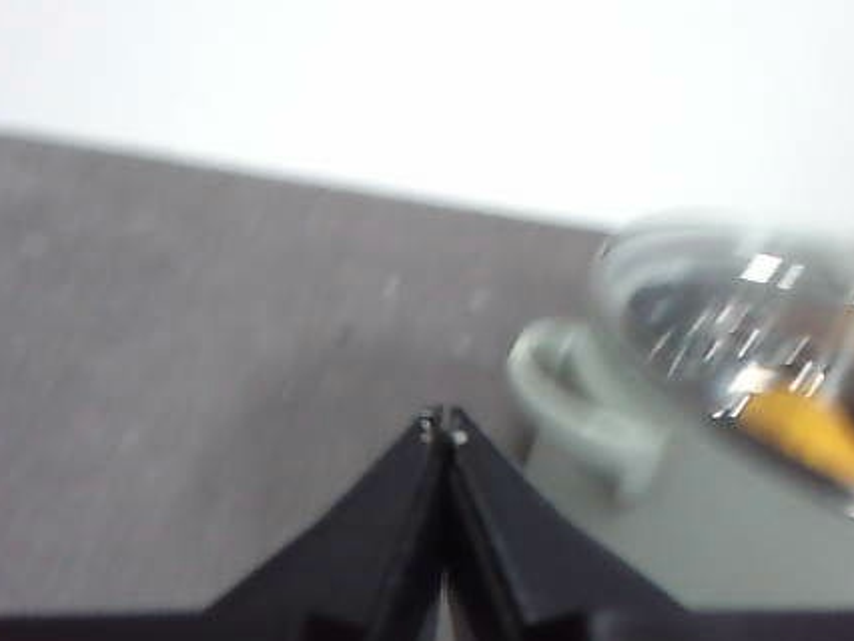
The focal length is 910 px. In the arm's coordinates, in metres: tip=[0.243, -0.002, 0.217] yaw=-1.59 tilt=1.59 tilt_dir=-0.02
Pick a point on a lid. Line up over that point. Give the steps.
Lid: at (790, 321)
Spot straight below the gripper: below the image
Error right in the image: about 0.188 m
Error up in the image: about 0.293 m
Image right, in the arm's axes = (cos(yaw), sin(yaw)) = (cos(-1.59), sin(-1.59)) = (-0.019, -1.000)
Image up, in the arm's axes = (-sin(yaw), cos(yaw)) = (1.000, -0.019)
Move = error right * image right + error up * image up = 0.188 * (-0.019, -1.000) + 0.293 * (1.000, -0.019) = (0.289, -0.194) m
Target = tip + move = (0.243, -0.002) + (0.289, -0.194) = (0.532, -0.196) m
Distance to move = sqrt(0.289^2 + (-0.194)^2) = 0.348 m
Lined up already (within 0.02 m)? 0.348 >= 0.02, so no
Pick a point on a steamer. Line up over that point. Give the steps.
Steamer: at (726, 495)
Spot straight below the gripper: below the image
Error right in the image: about 0.104 m
Error up in the image: about 0.123 m
Image right, in the arm's axes = (cos(yaw), sin(yaw)) = (cos(-1.59), sin(-1.59)) = (-0.019, -1.000)
Image up, in the arm's axes = (-sin(yaw), cos(yaw)) = (1.000, -0.019)
Move = error right * image right + error up * image up = 0.104 * (-0.019, -1.000) + 0.123 * (1.000, -0.019) = (0.121, -0.106) m
Target = tip + move = (0.243, -0.002) + (0.121, -0.106) = (0.364, -0.108) m
Distance to move = sqrt(0.121^2 + (-0.106)^2) = 0.161 m
Lined up already (within 0.02 m)? 0.161 >= 0.02, so no
